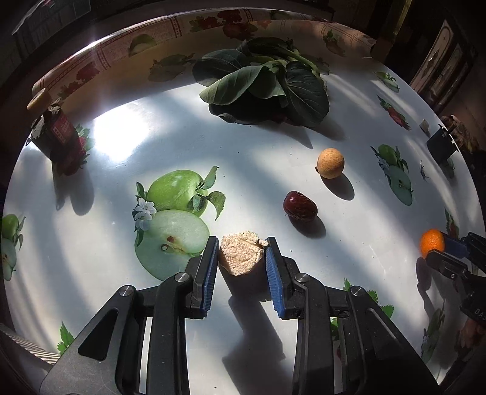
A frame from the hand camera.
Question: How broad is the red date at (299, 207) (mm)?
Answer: 19 mm

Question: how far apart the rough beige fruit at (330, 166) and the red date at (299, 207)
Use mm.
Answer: 50 mm

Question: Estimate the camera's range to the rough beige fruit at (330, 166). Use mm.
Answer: 146 mm

